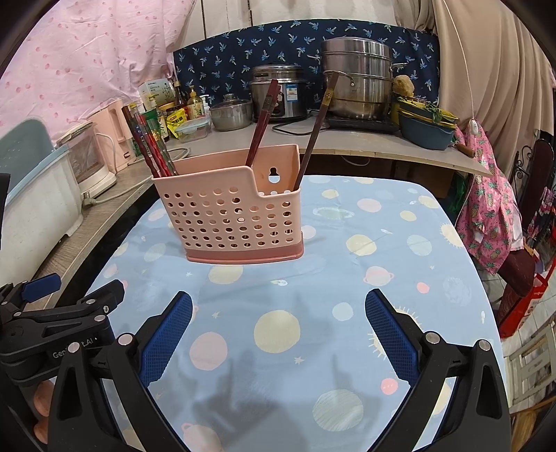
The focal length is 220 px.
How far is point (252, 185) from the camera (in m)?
0.230
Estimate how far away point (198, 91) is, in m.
0.998
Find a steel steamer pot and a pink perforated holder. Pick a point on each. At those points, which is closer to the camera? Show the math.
Steel steamer pot: pixel (361, 93), depth ≈ 59.0 cm
Pink perforated holder: pixel (230, 214), depth ≈ 25.6 cm
Depths: 25.6 < 59.0
Closer to the camera: pink perforated holder
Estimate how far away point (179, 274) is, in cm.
30.0
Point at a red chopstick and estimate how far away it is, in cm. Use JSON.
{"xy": [269, 104], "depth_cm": 20.9}
